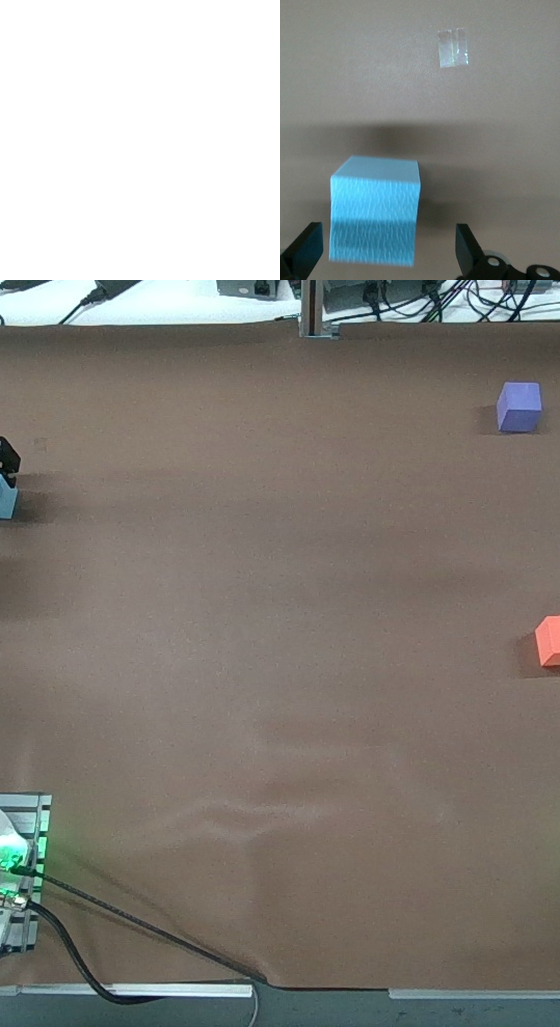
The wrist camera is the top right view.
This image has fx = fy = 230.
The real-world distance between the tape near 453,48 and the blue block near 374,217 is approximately 147 millimetres.
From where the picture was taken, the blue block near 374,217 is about 142 millimetres away.
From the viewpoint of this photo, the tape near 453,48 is 193 millimetres away.
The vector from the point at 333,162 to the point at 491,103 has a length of 150 millimetres.
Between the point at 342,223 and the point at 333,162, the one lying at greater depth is the point at 333,162.
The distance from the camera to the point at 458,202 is 217 millimetres.
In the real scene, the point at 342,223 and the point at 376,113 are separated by 96 millimetres, point to point.
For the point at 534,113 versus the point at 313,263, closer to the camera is the point at 313,263.
